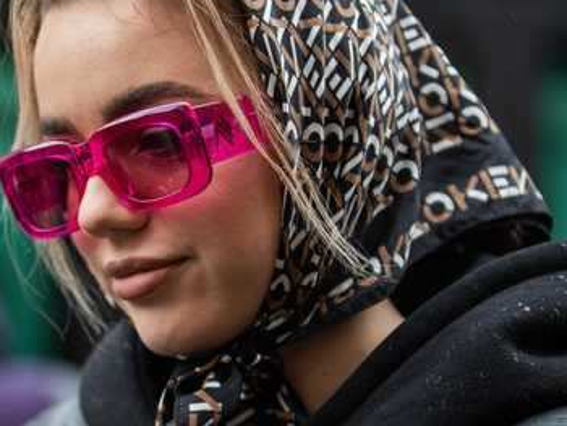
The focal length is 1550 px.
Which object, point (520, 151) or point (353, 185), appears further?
point (520, 151)

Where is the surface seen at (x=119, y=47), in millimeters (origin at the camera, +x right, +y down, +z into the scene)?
(-170, -171, 1597)

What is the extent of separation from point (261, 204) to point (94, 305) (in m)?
0.54

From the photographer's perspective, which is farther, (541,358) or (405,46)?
(405,46)

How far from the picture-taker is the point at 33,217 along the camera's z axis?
1.74m

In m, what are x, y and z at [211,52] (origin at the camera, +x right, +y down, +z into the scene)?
(-0.07, -0.16, 1.58)

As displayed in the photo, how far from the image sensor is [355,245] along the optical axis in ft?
5.53

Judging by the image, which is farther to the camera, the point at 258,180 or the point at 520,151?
the point at 520,151

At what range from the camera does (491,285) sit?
1609 millimetres

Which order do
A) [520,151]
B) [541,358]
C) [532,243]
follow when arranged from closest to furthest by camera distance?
[541,358], [532,243], [520,151]

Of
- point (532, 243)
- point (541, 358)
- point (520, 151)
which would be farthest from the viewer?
point (520, 151)

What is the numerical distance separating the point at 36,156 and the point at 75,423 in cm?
42

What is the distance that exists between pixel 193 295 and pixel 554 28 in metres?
4.71

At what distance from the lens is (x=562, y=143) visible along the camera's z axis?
6217mm

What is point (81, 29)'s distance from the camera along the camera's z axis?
5.34 ft

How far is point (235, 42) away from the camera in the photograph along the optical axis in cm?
161

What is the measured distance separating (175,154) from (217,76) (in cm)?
9

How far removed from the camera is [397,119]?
173 cm

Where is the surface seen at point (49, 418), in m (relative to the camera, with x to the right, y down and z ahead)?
(-0.30, 0.27, 1.97)

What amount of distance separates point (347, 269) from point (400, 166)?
16cm

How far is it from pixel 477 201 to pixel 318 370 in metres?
0.27

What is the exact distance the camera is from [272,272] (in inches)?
64.4

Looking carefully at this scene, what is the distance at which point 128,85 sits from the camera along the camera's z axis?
1.59m
